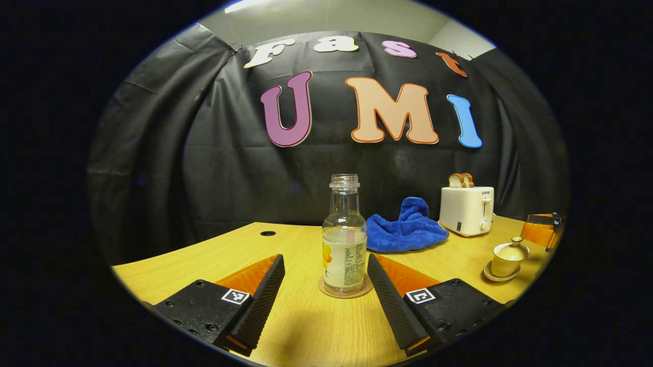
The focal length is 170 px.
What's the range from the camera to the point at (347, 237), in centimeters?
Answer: 17.6 cm
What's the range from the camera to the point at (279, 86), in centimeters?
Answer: 54.8 cm
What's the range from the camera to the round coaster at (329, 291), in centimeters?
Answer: 18.7 cm
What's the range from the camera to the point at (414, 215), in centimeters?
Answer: 47.6 cm
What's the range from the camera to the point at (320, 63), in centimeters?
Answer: 51.7 cm
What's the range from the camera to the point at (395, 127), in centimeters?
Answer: 50.2 cm
